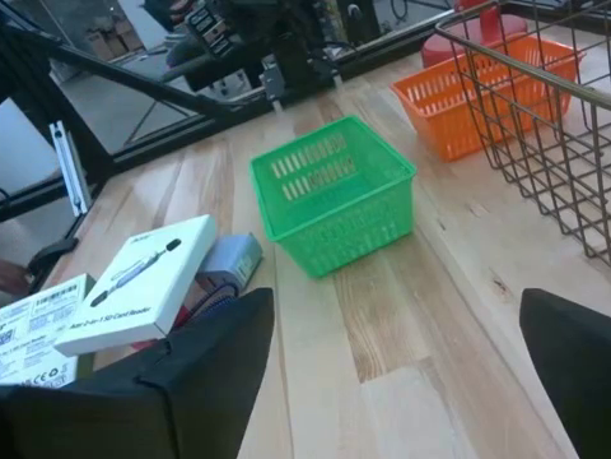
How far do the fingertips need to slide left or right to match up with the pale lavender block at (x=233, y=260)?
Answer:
4.4 inches left
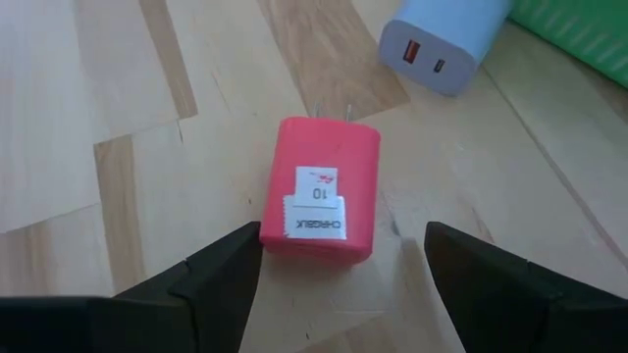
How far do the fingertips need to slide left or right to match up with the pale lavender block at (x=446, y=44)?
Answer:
1.6 inches right
